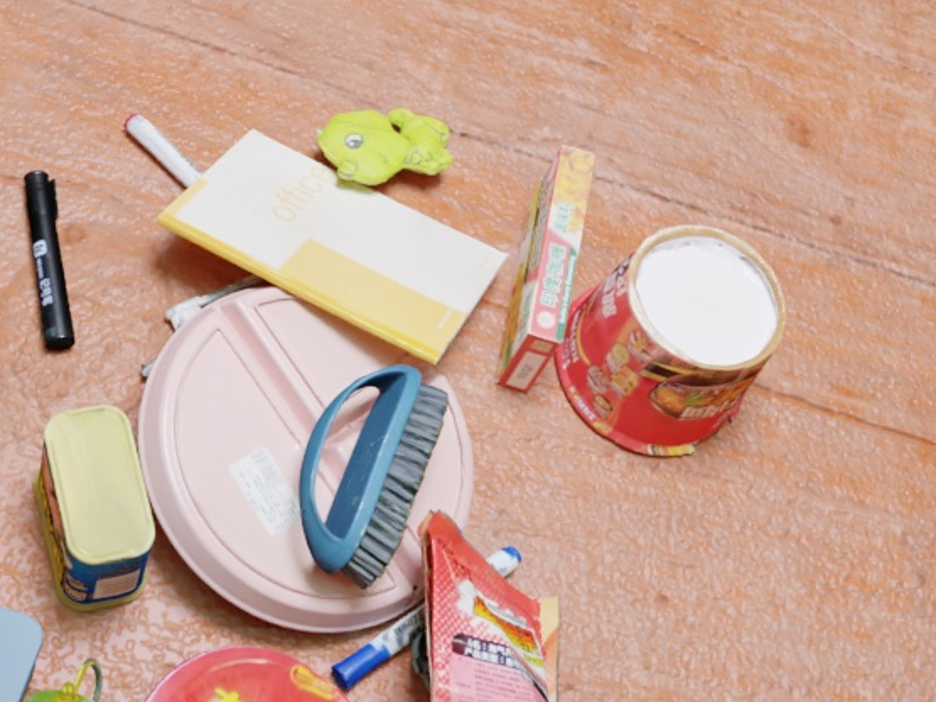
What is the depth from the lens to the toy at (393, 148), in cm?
111.0
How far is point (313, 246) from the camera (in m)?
1.037
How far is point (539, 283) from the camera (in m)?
1.048
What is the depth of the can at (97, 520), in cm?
92.2
